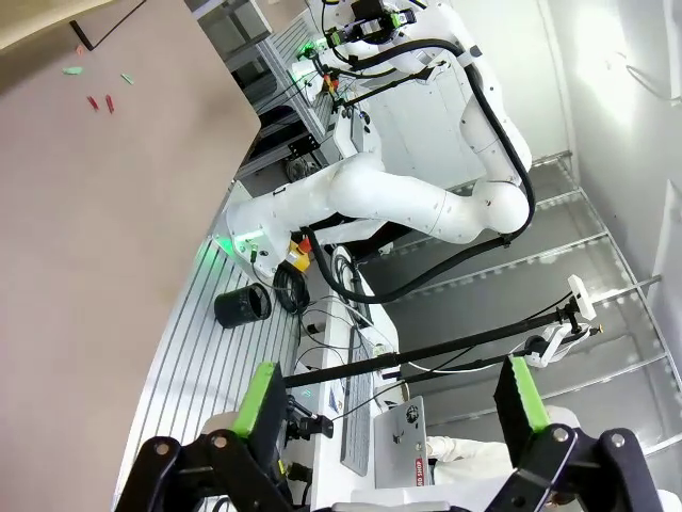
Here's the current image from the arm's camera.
**I need the depth offset of the point at <508, 115> relative to the point at <346, 484>, please. (in centimeters)**
252 centimeters

**Seen from the camera, which is farther off, the point at <298, 340> or the point at <35, 388>?**
The point at <298, 340>

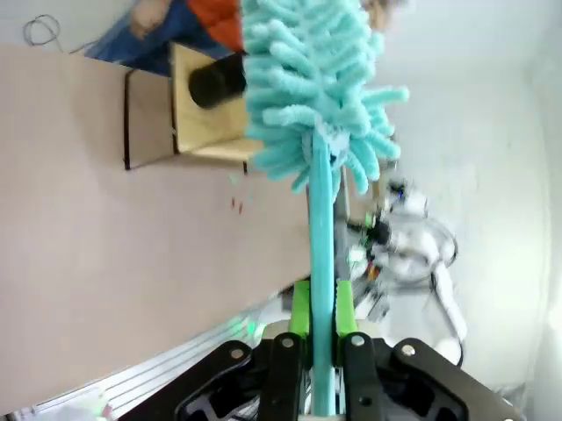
**I need the depth offset of the point at <465, 225> relative to the point at <25, 140>, please. (in centimeters)**
280 centimeters

**Seen from the camera, which is farther off, the point at <328, 125> or the point at <380, 281>?**
The point at <380, 281>

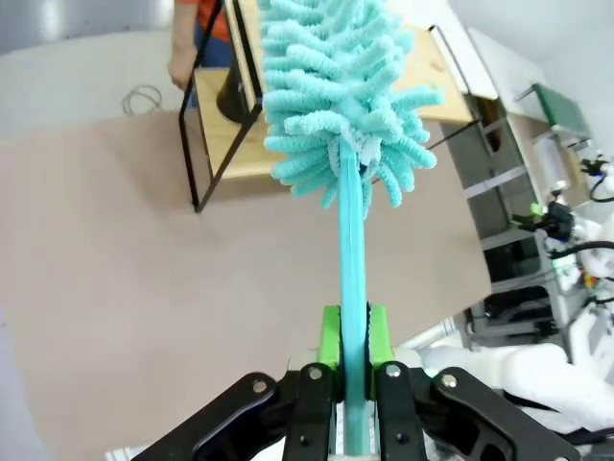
**I need the depth offset of the point at <567, 60> relative to the point at <350, 371>, please. (in centimeters)**
220 centimeters

**Seen from the camera, which is farther off, the point at <356, 326> or the point at <119, 237>?**
The point at <119, 237>

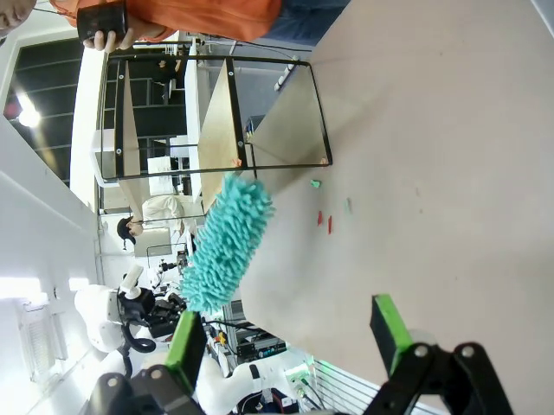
**I need the depth offset of the point at <27, 298> relative to the point at <299, 148>, please. (in centimeters)**
159 centimeters

**Seen from the camera, which is farther off, the point at <373, 387> or the point at <486, 98>?**
The point at <373, 387>

